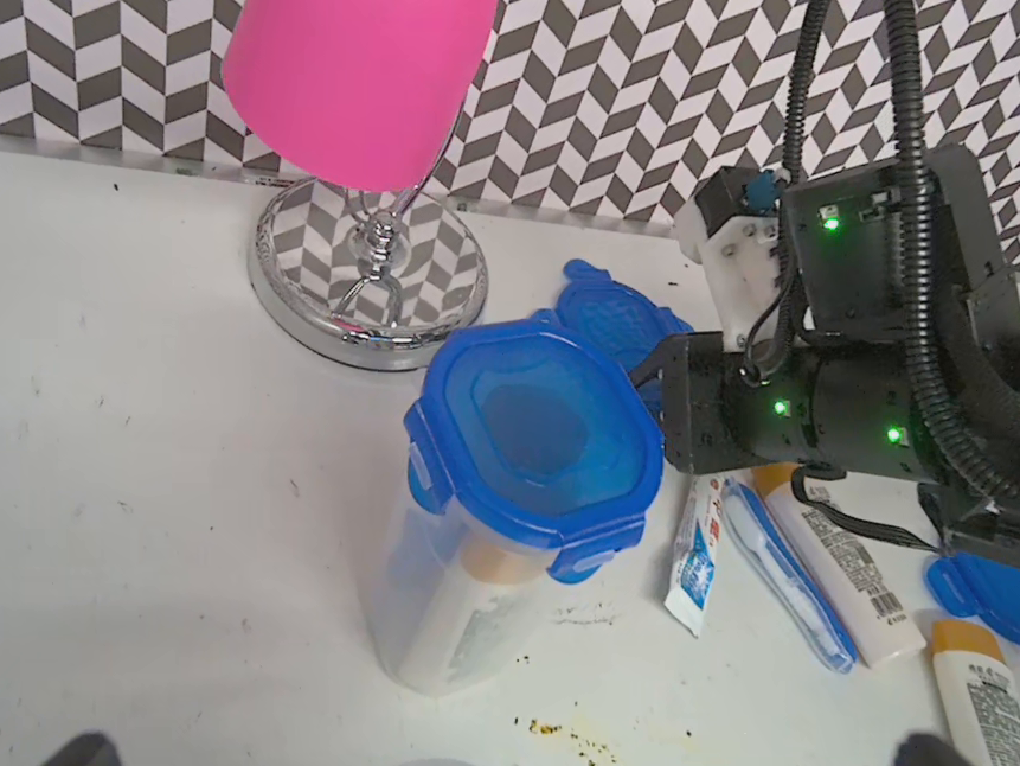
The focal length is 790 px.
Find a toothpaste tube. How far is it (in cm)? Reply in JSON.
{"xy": [703, 528], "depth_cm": 44.6}
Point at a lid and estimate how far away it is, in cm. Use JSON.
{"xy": [530, 423], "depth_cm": 27.0}
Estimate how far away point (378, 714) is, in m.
0.334
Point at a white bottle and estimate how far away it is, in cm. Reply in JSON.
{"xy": [980, 695], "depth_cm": 40.4}
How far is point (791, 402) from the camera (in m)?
0.369
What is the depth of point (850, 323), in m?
0.330
